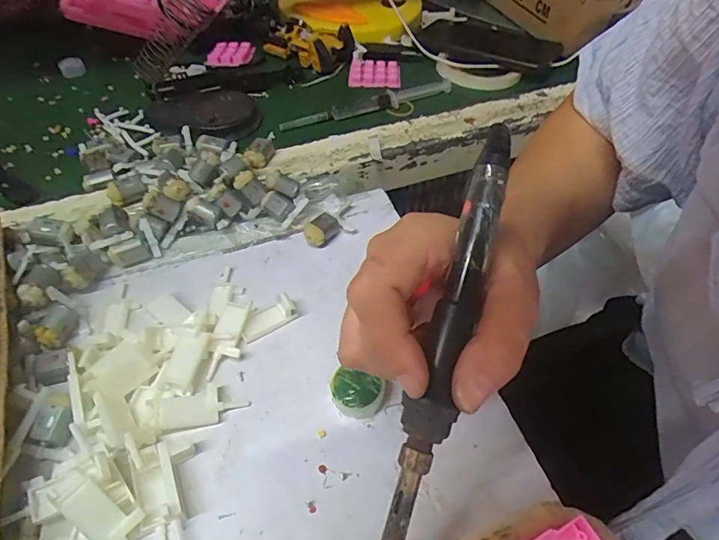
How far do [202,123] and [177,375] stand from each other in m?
0.271

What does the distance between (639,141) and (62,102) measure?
0.545m

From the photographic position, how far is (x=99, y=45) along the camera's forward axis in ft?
1.863

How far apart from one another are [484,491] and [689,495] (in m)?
0.099

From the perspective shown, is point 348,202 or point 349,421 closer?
point 349,421

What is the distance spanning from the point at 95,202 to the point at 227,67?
0.254m

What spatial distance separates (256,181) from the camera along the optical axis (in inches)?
15.24

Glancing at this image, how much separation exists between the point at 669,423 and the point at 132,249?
0.394 metres

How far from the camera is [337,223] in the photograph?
1.241ft

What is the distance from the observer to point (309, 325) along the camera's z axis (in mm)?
332

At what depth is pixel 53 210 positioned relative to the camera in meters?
0.383

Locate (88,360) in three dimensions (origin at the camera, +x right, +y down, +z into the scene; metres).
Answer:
(-0.174, 0.058, 0.297)

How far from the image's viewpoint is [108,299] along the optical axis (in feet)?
1.123

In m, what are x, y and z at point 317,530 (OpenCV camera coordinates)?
(-0.022, 0.140, 0.250)

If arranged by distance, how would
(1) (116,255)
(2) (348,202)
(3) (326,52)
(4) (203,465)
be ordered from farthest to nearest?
1. (3) (326,52)
2. (2) (348,202)
3. (1) (116,255)
4. (4) (203,465)

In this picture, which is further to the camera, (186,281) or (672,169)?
(186,281)

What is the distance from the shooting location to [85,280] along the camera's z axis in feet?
1.112

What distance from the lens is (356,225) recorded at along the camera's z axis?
39.0 cm

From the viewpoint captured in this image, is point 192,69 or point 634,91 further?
point 192,69

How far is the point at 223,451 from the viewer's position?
277 millimetres

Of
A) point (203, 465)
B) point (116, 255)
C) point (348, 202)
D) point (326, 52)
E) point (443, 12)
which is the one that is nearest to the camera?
point (203, 465)

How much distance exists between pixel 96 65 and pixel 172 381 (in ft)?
1.452

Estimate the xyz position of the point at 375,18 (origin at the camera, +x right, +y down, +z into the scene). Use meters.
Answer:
(0.021, -0.320, 0.590)
